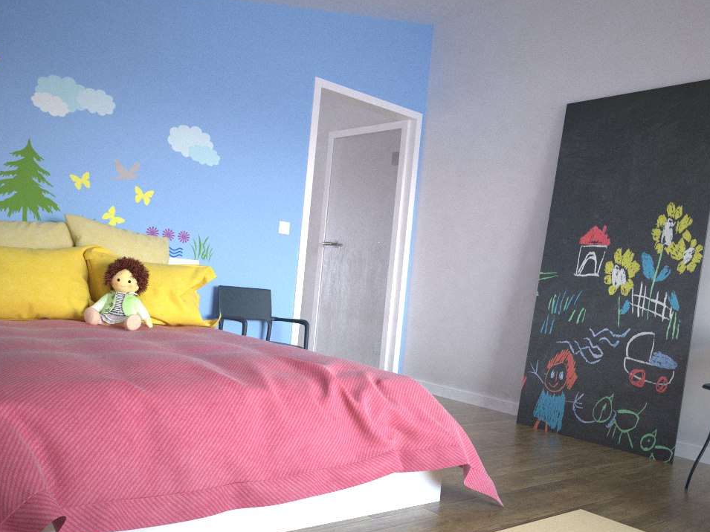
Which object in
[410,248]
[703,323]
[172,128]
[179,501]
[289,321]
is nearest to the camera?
[179,501]

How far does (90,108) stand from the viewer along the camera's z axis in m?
3.59

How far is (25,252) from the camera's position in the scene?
2.84 meters

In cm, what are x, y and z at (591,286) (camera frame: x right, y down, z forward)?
(137, 12, 380)

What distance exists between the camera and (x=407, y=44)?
16.6ft

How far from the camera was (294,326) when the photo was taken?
447 centimetres

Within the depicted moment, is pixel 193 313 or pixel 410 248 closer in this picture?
pixel 193 313

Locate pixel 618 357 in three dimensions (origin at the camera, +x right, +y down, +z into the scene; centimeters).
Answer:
(145, 50, 359)

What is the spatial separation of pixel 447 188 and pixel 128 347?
3.24 meters

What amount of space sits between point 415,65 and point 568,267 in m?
2.11

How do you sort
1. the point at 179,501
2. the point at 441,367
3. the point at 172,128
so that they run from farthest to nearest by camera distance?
the point at 441,367
the point at 172,128
the point at 179,501

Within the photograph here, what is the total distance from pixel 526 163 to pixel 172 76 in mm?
2301

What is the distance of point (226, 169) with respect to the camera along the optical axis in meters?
4.12

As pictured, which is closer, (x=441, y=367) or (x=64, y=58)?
(x=64, y=58)

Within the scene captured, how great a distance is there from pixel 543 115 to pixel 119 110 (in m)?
2.62

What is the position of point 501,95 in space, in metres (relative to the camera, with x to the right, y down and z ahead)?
(1.02, -1.18, 4.64)

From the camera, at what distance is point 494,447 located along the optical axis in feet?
10.7

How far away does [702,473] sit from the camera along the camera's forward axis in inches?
123

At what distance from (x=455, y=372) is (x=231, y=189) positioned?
2.02 meters

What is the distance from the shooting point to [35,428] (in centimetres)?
147

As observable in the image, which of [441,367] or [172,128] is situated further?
[441,367]

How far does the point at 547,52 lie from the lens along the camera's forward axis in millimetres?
4384

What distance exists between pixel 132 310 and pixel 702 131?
3016 millimetres
